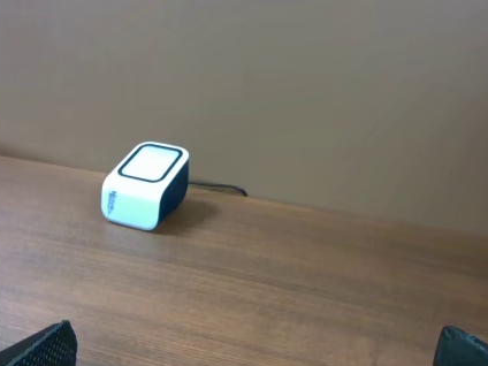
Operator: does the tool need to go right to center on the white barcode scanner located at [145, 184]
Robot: no
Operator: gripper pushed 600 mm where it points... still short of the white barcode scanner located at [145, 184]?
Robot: no
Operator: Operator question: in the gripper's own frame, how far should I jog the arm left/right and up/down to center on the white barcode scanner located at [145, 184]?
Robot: left: 149 mm, then down: 109 mm
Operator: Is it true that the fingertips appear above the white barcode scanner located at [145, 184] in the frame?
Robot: no
